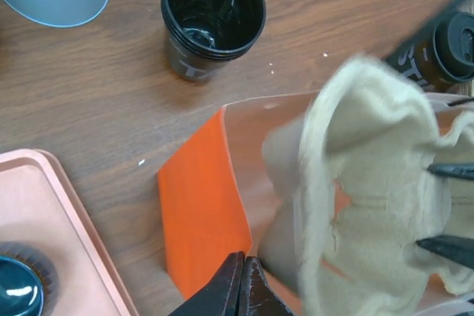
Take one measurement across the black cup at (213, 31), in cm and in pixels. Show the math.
Real size ≈ 8.0 cm
Opposite edges: (169, 31), (261, 31)
Size in pixels = 261 − 169 = 92 px
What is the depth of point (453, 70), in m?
0.421
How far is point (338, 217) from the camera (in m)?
0.178
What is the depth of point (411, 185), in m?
0.167
